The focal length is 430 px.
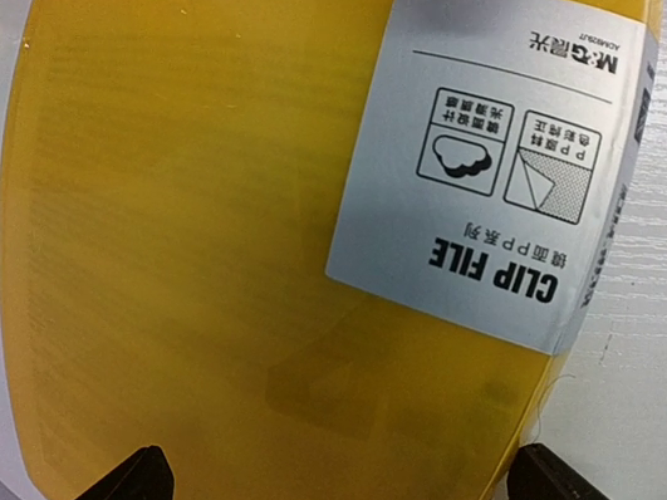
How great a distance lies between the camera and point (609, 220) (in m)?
0.072

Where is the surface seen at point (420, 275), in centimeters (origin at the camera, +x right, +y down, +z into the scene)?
(1.8, 0.5, 8.7)

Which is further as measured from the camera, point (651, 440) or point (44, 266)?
point (44, 266)

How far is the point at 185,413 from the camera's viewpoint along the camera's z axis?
136 mm

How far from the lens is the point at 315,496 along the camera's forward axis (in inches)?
4.68

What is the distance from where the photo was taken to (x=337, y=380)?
11.0 centimetres

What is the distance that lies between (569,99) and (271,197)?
2.95 inches

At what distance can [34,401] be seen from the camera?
18.6cm

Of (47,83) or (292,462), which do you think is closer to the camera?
(292,462)

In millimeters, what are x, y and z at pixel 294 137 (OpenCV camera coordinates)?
(-10, -28, 105)

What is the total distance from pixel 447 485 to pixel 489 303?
56mm

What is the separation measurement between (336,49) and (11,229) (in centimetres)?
17.8

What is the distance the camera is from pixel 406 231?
88 mm

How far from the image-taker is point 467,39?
0.078 metres

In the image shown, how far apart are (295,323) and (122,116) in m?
0.092

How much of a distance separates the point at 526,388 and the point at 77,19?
0.201m

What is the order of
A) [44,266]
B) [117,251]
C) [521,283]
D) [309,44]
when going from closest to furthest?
[521,283], [309,44], [117,251], [44,266]

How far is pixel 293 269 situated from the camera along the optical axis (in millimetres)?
110

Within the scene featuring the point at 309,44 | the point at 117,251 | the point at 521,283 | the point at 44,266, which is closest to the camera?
the point at 521,283

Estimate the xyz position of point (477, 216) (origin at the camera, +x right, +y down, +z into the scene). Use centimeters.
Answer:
(2.9, -0.7, 8.1)

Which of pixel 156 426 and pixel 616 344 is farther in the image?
pixel 156 426

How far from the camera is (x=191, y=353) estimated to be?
0.427ft
